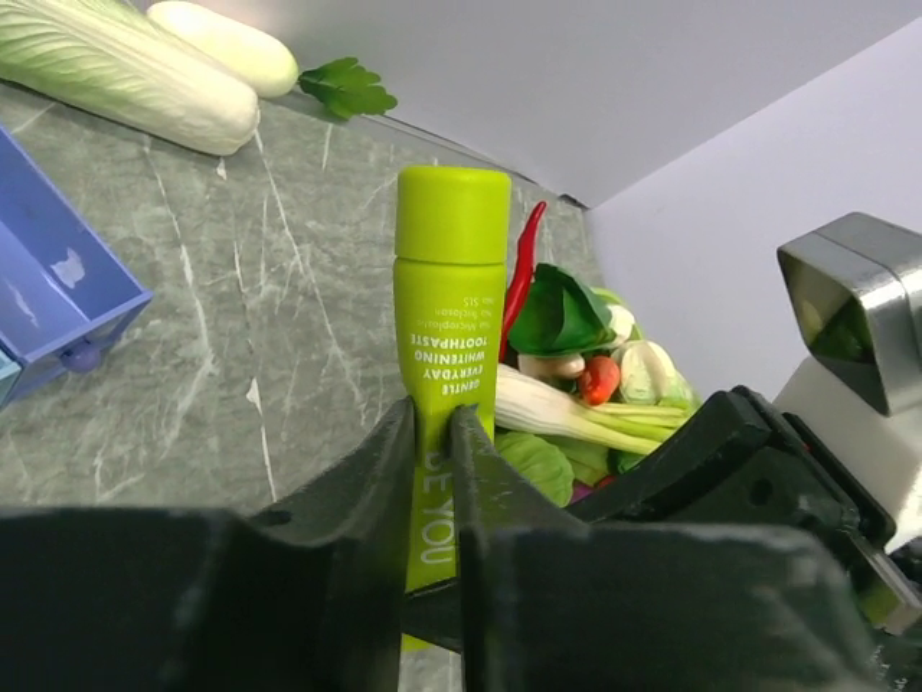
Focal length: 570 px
Projected onto the approach axis, the distance from the fingertips to the light-green toothpaste tube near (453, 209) comes to 3 centimeters.
